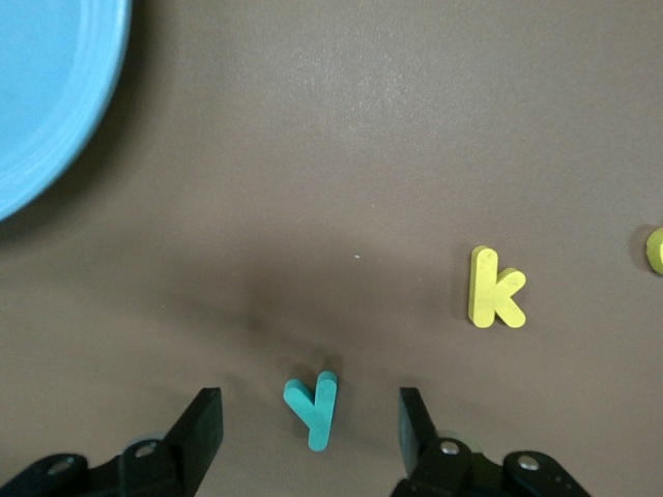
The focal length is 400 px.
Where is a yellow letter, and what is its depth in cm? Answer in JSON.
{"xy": [491, 289], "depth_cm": 16.3}
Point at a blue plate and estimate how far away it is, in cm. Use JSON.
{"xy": [63, 47], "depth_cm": 14.5}
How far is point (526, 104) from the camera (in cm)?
15.8
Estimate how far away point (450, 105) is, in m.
0.158
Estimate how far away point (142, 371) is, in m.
0.176
